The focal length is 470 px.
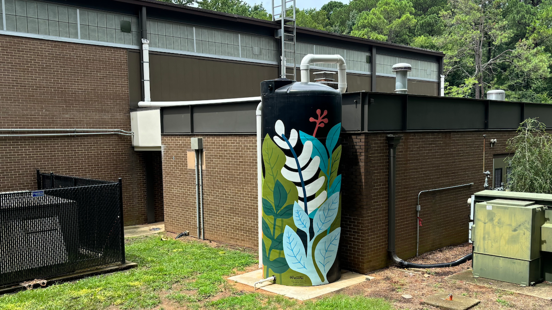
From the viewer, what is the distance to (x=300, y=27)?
22.4 meters

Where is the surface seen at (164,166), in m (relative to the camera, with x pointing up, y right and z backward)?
(-0.37, -3.65, -15.45)

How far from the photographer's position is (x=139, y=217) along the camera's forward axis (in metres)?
17.4

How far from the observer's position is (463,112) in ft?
43.2

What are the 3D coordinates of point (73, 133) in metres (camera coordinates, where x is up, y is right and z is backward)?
(0.70, -6.69, -15.62)

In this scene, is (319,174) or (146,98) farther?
(146,98)

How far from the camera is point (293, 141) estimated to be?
9.41 m

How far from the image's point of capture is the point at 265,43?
21.1 metres

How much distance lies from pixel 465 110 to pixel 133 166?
445 inches

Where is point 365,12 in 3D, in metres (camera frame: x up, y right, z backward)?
(16.96, 10.69, -56.38)

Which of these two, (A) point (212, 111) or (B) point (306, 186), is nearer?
(B) point (306, 186)

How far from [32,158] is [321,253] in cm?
1018

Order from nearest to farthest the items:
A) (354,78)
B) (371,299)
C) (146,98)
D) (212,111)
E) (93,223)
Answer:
(371,299)
(93,223)
(212,111)
(146,98)
(354,78)

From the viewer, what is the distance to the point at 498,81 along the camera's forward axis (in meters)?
46.3

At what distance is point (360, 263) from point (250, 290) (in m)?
2.60

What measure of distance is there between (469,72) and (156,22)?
3787cm

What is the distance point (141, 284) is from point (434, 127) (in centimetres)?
806

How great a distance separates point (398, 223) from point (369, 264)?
1.39 m

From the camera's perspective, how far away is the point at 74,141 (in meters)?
15.7

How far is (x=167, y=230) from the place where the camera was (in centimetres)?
1555

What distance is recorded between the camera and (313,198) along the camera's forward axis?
947cm

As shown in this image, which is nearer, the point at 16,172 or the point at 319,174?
the point at 319,174

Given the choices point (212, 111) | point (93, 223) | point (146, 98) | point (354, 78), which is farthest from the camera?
point (354, 78)
